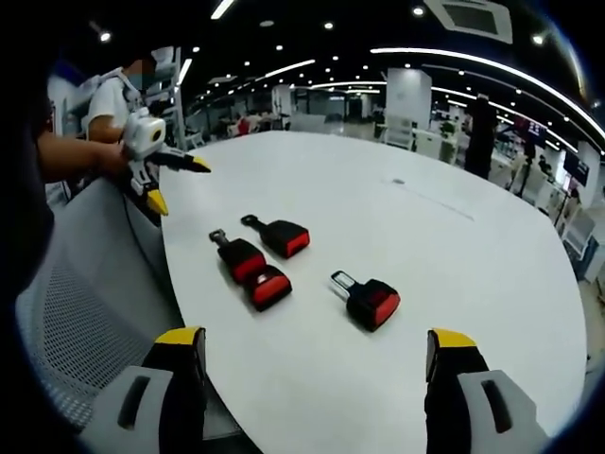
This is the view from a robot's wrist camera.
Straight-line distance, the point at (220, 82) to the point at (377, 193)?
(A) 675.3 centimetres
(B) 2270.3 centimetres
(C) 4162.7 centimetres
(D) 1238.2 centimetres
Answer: A
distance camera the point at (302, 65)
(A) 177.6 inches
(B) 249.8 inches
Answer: A
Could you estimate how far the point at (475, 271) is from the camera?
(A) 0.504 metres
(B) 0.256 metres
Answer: B
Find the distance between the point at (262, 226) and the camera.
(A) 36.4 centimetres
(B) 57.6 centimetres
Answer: A
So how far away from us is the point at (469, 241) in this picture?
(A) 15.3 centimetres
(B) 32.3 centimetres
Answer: B
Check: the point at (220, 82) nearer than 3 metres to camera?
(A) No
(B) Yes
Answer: A
